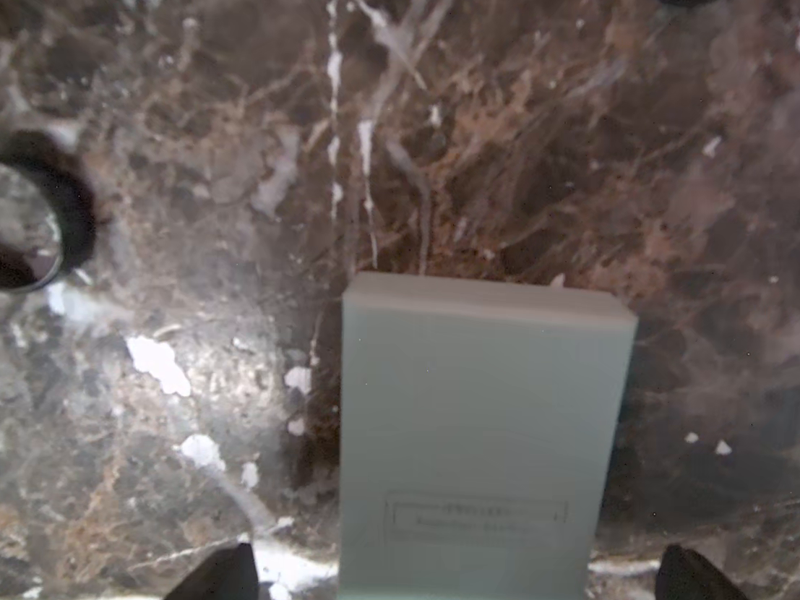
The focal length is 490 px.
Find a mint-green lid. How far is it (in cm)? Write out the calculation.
Pixel: (478, 452)
Edge pixels: (340, 474), (603, 487)
Size in pixels = sqrt((603 - 340)**2 + (487 - 474)**2) = 263 px
Actual size ~ 5.0 cm
Depth = focal length * actual size / size in pixels = 490 * 5.0 / 263 = 9.3 cm
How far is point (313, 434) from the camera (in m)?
0.11
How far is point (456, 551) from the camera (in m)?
0.10
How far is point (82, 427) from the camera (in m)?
0.10
